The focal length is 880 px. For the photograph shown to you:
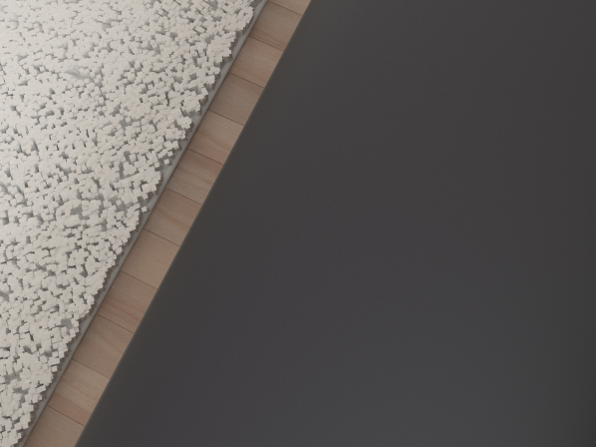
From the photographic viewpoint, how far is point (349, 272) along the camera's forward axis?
110 cm

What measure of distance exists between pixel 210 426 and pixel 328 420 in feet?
0.45

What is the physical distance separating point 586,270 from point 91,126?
942 mm

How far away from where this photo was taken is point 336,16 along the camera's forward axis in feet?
3.90

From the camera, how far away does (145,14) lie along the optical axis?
168 centimetres

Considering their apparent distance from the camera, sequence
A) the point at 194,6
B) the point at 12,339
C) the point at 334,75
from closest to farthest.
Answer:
the point at 334,75 → the point at 12,339 → the point at 194,6

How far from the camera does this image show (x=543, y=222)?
1.11 metres

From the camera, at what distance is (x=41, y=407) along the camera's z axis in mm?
1542

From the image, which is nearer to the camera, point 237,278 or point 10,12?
point 237,278

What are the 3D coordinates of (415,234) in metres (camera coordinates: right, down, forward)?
(0.15, 0.01, 1.11)

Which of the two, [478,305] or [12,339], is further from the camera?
[12,339]

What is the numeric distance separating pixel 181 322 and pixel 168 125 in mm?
614

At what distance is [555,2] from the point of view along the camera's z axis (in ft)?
3.86

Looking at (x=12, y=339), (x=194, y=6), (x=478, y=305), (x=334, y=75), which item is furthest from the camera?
(x=194, y=6)

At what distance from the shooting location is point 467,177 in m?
1.12

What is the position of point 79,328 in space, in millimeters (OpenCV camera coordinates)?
(-382, 181, 1556)

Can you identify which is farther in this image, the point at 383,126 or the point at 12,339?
the point at 12,339

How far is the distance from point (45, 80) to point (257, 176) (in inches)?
27.7

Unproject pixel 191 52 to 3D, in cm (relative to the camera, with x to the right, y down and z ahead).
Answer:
(-20, -33, 166)

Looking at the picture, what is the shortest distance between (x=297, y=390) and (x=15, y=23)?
1.03 meters

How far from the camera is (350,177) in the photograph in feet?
3.71

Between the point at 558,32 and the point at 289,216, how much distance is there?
44 cm

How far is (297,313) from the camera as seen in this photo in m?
1.09
